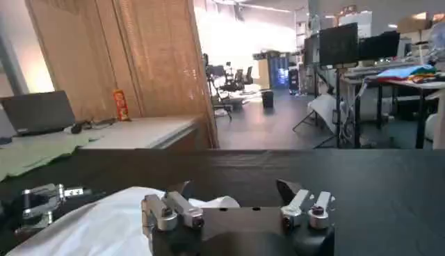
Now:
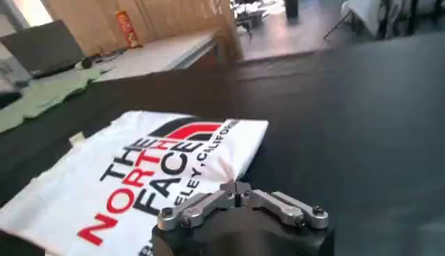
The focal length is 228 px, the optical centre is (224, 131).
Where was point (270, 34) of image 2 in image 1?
[248, 119]
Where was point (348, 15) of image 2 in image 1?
[312, 113]
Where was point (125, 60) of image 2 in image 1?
[113, 132]
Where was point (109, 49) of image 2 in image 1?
[99, 117]
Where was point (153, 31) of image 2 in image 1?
[143, 109]
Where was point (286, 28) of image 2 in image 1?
[262, 116]
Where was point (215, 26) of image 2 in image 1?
[198, 112]
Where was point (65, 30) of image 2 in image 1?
[64, 99]
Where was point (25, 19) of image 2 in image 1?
[25, 81]
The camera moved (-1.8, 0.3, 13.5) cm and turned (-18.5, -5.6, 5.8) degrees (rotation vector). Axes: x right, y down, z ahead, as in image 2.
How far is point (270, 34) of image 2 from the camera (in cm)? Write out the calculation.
Match in image 1: (248, 119)
Lens distortion: small
Corrected for the turn = (248, 119) rotated by (18.5, 5.6, -5.8) degrees = (268, 36)
Shift in x = 268 - 270 = -2 px, too small to triangulate
Depth ~ 405.0 cm
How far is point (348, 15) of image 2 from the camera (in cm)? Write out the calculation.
Match in image 1: (312, 113)
Lens distortion: small
Corrected for the turn = (312, 113) rotated by (18.5, 5.6, -5.8) degrees = (342, 20)
Shift in x = 342 - 348 = -6 px, too small to triangulate
Depth ~ 307.4 cm
